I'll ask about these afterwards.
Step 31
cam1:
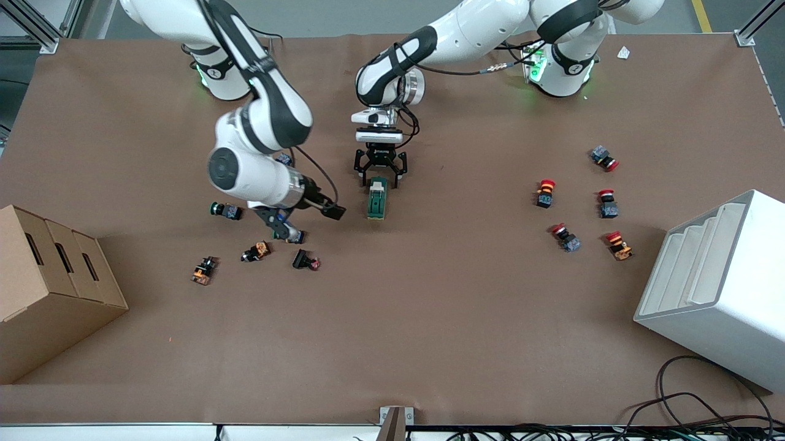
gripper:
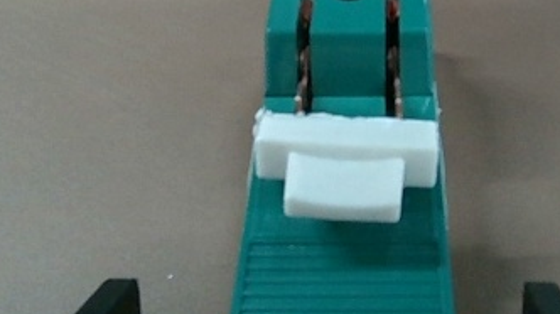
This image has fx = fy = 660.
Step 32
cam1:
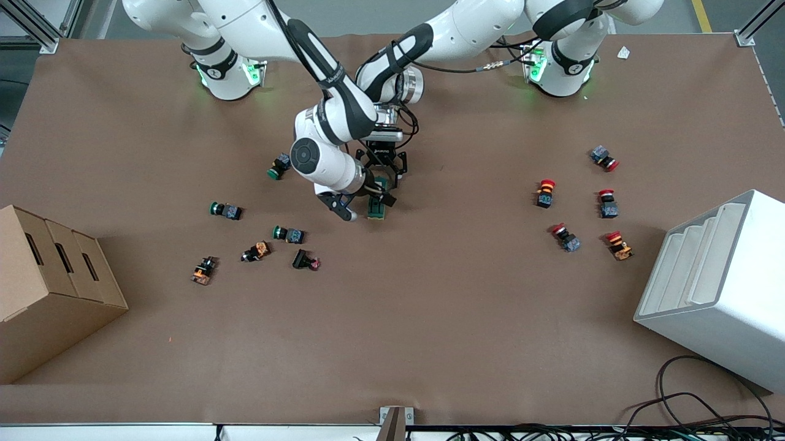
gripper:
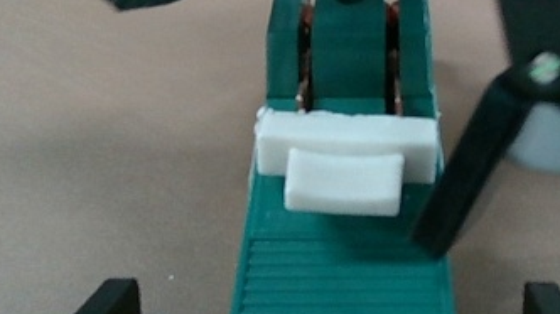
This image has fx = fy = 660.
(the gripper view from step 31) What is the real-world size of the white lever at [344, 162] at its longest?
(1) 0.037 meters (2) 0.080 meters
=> (1)
